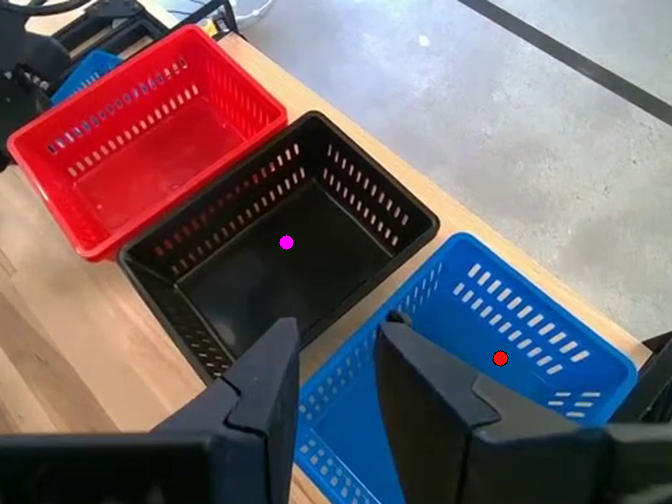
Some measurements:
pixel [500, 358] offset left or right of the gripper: right by 118 millimeters
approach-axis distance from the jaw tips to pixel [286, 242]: 210 millimeters
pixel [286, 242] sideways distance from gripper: left by 15 millimeters
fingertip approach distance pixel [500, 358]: 151 millimeters
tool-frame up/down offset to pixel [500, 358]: down by 103 millimeters
